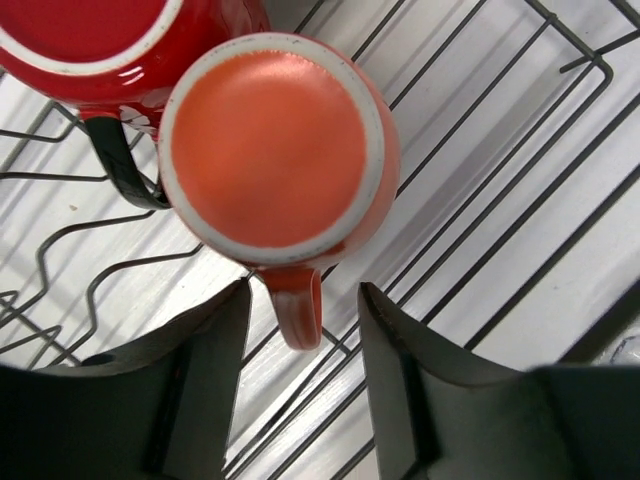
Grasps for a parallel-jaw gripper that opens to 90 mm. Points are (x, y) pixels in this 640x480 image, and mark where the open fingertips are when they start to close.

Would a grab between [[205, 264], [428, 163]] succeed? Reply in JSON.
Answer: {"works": true}

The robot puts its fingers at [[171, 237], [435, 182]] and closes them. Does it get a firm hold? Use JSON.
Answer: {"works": true}

